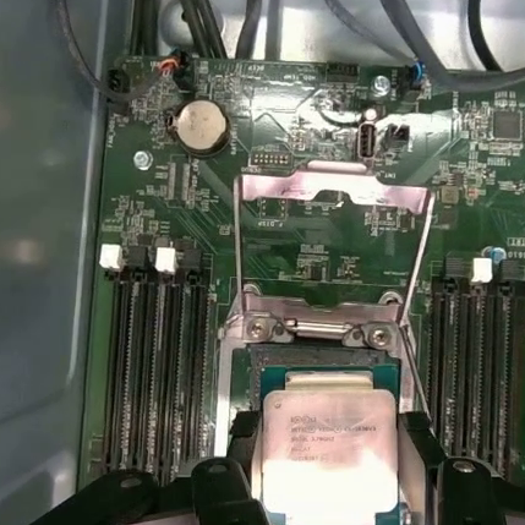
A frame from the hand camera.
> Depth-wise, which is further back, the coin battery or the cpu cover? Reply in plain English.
In this photo, of the coin battery and the cpu cover, the more distant one is the coin battery.
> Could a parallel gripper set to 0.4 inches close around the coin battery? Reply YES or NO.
NO
